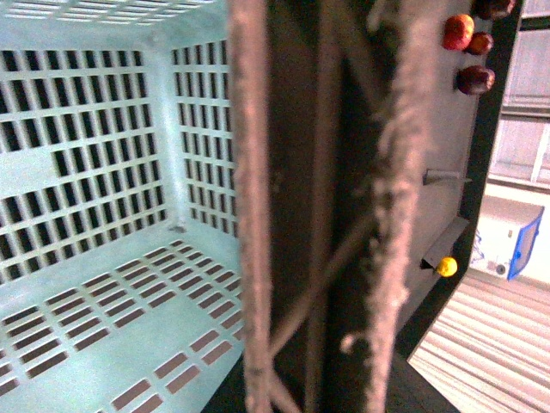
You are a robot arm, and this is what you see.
Input: which of the spot at (124, 26) and the spot at (149, 130) does the camera see from farther away
Output: spot at (149, 130)
Input: Is the spot at (130, 236) located more distant from the camera compared to the spot at (137, 107)?
Output: No
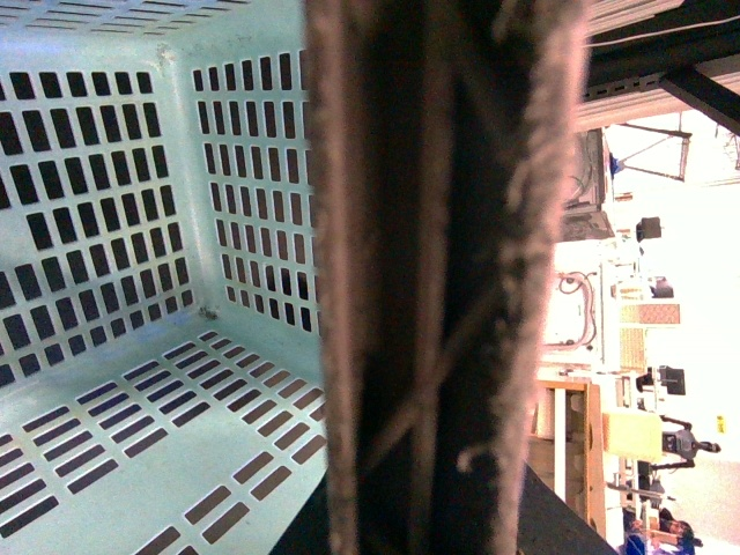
Input: which of the spot at (497, 490) and the spot at (180, 160) does the camera see from farther away
Output: spot at (180, 160)
Input: Is the spot at (712, 35) located more distant from the camera compared to the spot at (125, 361)?
Output: Yes
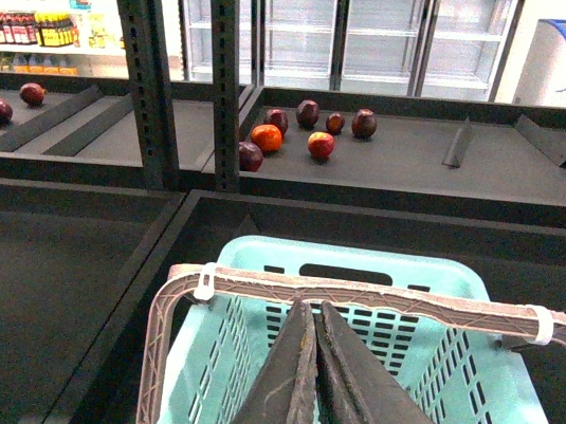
Input: which of the spot at (125, 30) and the spot at (442, 161) does the camera see from farther away
Output: spot at (442, 161)
Input: Is the spot at (437, 406) located more distant from the camera compared to the spot at (148, 388)?
Output: Yes
